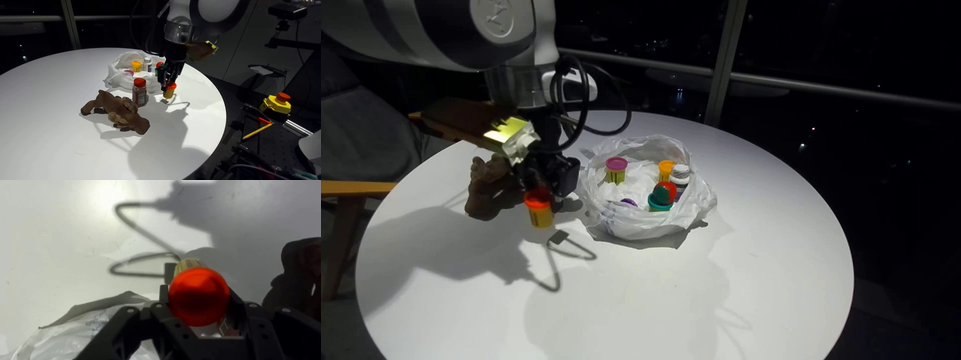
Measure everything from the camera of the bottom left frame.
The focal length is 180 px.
Verify: width of the orange-red lid at pixel column 199, row 294 > 10 cm? (Y/N)
Answer: N.
